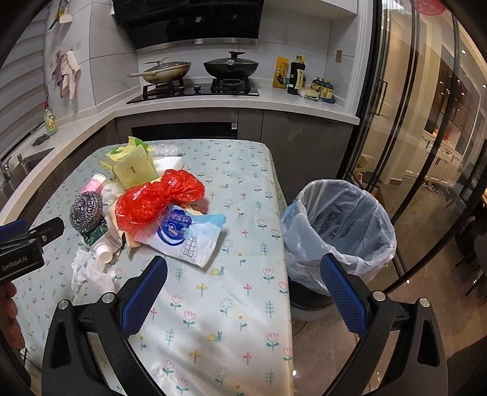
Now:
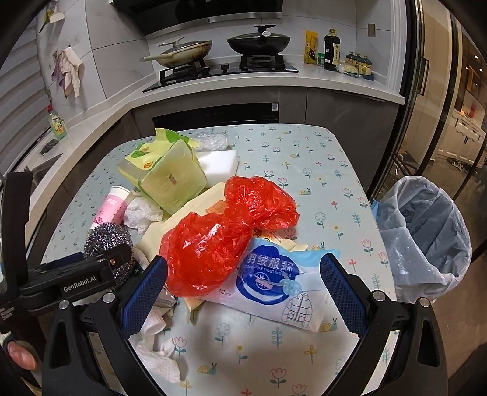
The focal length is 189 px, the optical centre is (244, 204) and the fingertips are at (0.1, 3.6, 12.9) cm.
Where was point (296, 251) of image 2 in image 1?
[197, 215]
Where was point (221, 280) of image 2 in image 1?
[144, 219]
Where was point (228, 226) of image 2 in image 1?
[152, 188]
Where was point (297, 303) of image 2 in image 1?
[189, 243]
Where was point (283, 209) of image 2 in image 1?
[193, 189]
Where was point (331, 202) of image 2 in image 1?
[241, 193]
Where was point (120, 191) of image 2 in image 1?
[99, 177]
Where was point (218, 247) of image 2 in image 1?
[145, 198]
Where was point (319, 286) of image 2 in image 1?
[205, 234]
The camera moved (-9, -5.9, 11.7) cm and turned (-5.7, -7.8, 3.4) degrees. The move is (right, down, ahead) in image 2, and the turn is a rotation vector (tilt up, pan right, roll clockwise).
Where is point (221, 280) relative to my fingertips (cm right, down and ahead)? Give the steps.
Same point in image 1: (144, 219)
Lens distortion: large, but it mostly cancels out here
With the camera's turn undone = (144, 219) rotated by (5.7, 7.8, -3.4) degrees = (176, 205)
Shift in y = 205 − 280 = -75 px
Pixels from centre = 205 − 204 = 1 px
Depth = (focal length × move down − pixels from centre × move ahead) / shift = (189 × (-5.9) − 1 × 11.7) / (-75) = (-1115.1 − 11.7) / (-75) = -1126.8 / (-75) = 15.0 cm
Right of the camera ≈ -2.0 cm
Down from the camera ≈ 6.5 cm
From the fingertips = (right, down, depth) − fingertips = (-2.0, 6.5, 15.0) − (0.1, 3.6, 12.9) = (-2.1, 2.9, 2.1) cm
Between the fingers? no
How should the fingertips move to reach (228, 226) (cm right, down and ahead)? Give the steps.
Same point in image 1: (152, 188)
Lens distortion: small
With the camera's turn undone = (152, 188) rotated by (5.7, 7.8, -3.4) degrees = (180, 175)
Shift in y = 175 − 226 = -51 px
Pixels from centre = 175 − 204 = -29 px
Depth = (focal length × move down − pixels from centre × move ahead) / shift = (189 × (-5.9) − (-29) × 11.7) / (-51) = (-1115.1 − (-339.3)) / (-51) = -775.8 / (-51) = 15.2 cm
Right of the camera = (x − centre x) × depth / focal length = (228 − 244) × 15.2 / 189 = -1.3 cm
Down from the camera = (y − centre y) × depth / focal length = (226 − 204) × 15.2 / 189 = 1.8 cm
From the fingertips = (right, down, depth) − fingertips = (-1.3, 1.8, 15.2) − (0.1, 3.6, 12.9) = (-1.4, -1.8, 2.3) cm
Between the fingers? no
